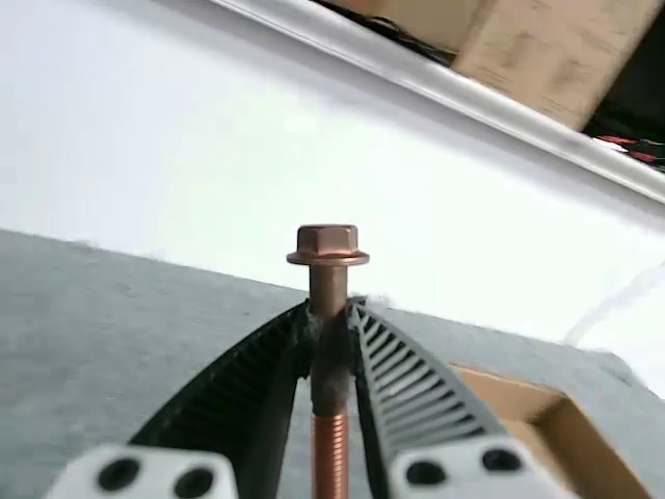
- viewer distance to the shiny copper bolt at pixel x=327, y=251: 11 cm.
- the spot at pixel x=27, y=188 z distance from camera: 40 cm.
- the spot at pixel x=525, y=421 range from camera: 43 cm.
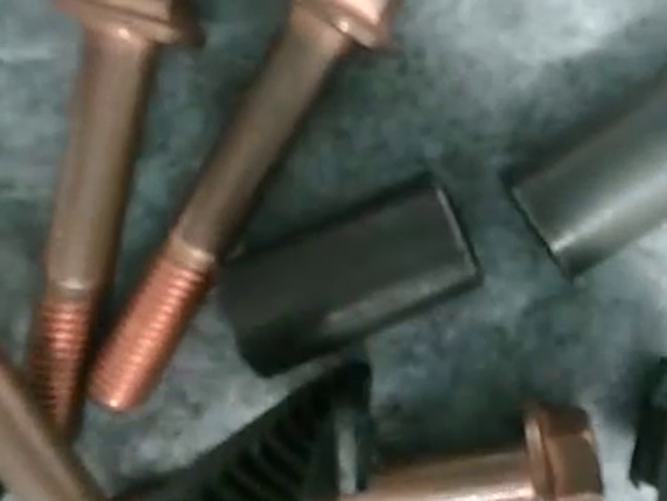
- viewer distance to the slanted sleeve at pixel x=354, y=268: 10 cm.
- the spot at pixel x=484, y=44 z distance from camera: 11 cm.
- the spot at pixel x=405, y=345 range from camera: 12 cm.
